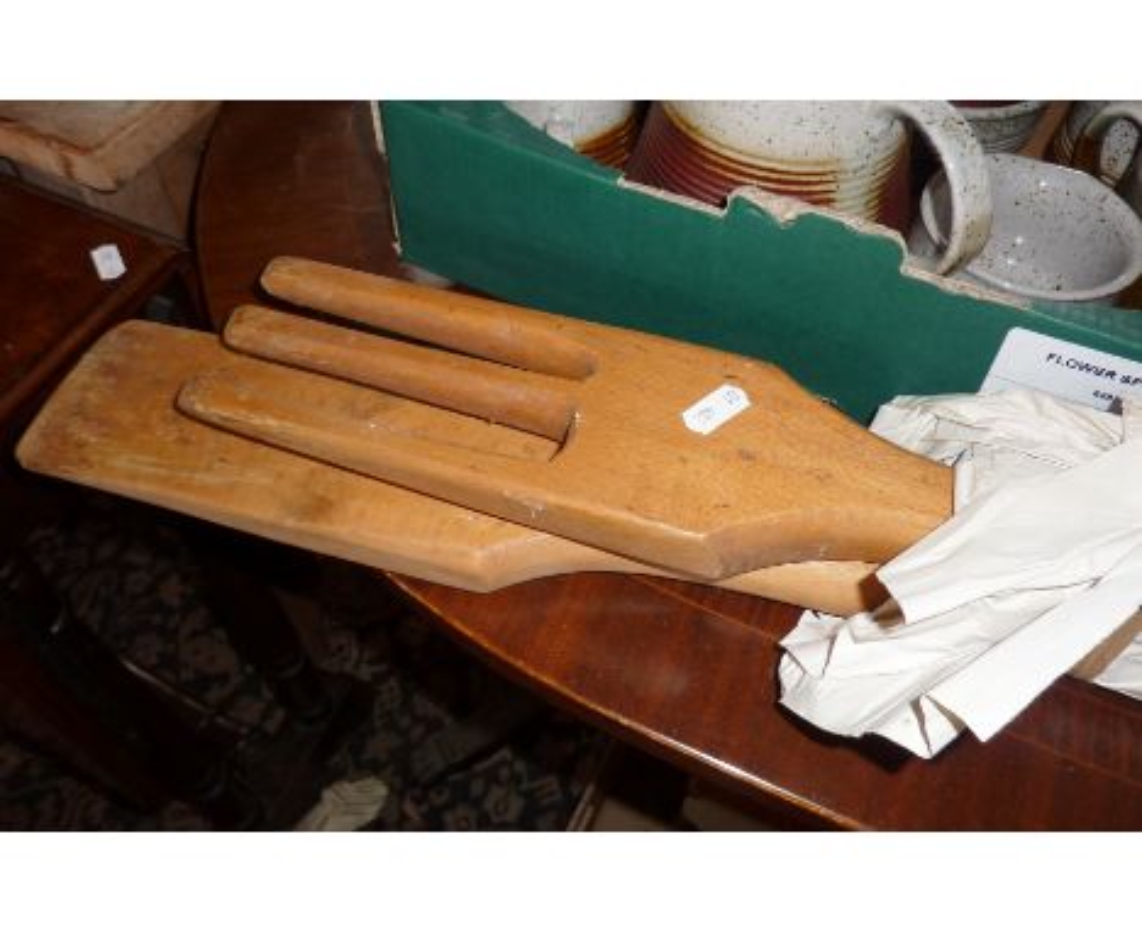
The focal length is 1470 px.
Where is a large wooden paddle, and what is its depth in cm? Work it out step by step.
Position in the image: (318, 496)
Edge pixels: (54, 401), (882, 598)
Apparent size = √((882 - 54)² + (598 - 401)²) = 851 px
Real size ≈ 28.0 cm
Distance = focal length × real size / apparent size = 1470 × 28.0 / 851 = 48.4 cm
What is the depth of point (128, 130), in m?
0.59
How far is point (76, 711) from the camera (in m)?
0.63
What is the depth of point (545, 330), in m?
0.49
